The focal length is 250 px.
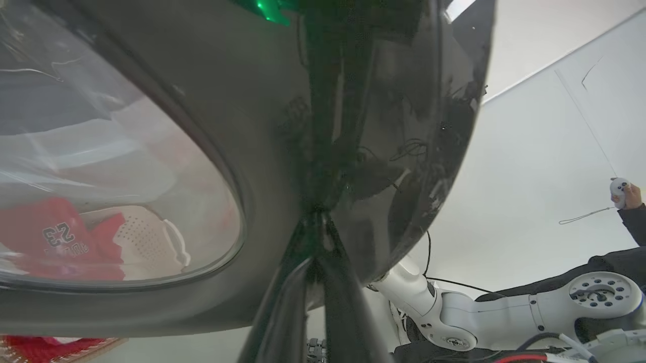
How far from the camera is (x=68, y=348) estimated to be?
0.322m

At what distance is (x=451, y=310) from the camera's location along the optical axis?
377mm
